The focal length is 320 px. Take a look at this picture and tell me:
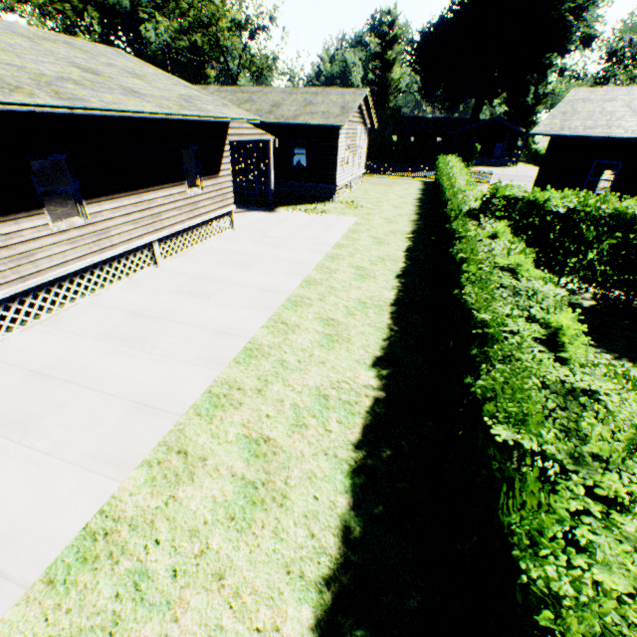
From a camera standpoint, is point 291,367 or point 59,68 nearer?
point 291,367

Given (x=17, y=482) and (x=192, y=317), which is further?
(x=192, y=317)

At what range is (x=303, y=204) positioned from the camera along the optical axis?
20.6 m

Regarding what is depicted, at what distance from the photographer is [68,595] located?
3363 millimetres

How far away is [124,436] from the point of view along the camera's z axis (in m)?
5.07

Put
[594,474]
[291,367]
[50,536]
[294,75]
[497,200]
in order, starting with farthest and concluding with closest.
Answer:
1. [294,75]
2. [497,200]
3. [291,367]
4. [50,536]
5. [594,474]

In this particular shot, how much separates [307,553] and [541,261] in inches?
404

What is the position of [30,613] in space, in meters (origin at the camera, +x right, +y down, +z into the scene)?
(-2.92, 3.00, 3.23)

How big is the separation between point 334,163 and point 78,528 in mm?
21073

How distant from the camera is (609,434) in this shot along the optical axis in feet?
9.07

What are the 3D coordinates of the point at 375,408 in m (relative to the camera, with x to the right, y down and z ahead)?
(1.04, 1.64, 5.79)

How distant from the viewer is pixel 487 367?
376 centimetres

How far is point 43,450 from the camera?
15.8 feet

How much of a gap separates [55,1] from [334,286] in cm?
5548

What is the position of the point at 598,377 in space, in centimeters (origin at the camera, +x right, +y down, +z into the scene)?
(306, 65, 348)

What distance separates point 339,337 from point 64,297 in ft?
25.5

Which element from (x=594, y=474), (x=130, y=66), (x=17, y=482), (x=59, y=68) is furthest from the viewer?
(x=130, y=66)

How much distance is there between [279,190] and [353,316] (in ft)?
63.2

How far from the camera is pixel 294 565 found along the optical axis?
3.67 meters

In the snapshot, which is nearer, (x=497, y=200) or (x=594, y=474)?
(x=594, y=474)

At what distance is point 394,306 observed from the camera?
9.20 meters

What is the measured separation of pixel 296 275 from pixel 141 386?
6.10m

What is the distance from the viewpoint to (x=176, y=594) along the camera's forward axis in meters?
3.41
